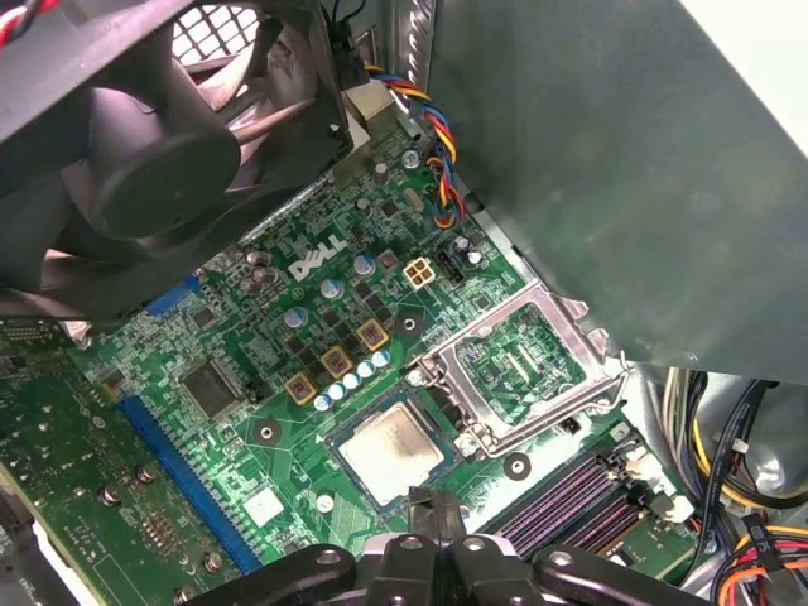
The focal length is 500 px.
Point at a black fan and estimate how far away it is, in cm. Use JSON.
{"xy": [149, 167], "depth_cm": 10.2}
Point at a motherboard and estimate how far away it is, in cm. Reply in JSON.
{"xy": [360, 354], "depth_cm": 21.1}
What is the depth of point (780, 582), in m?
0.166
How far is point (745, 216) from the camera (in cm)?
9.0
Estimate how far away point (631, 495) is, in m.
0.201
